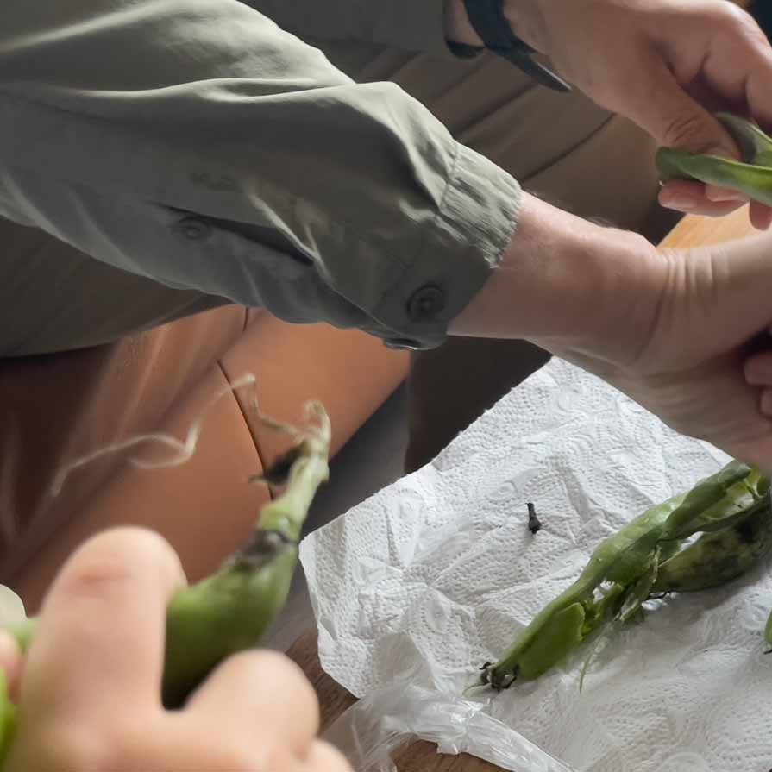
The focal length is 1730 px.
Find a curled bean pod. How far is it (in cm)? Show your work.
Location: (636, 558)
Edge pixels: (480, 680), (751, 469)
Apparent size = sqrt((751 - 480)^2 + (680 - 469)^2) = 343 px
Physical size: about 13.5 cm
Distance from the camera = focal length * physical size / apparent size = 1730 * 13.5 / 343 = 68.1 cm
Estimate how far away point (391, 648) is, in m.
0.69
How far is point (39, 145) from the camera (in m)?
0.57
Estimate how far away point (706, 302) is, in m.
0.65
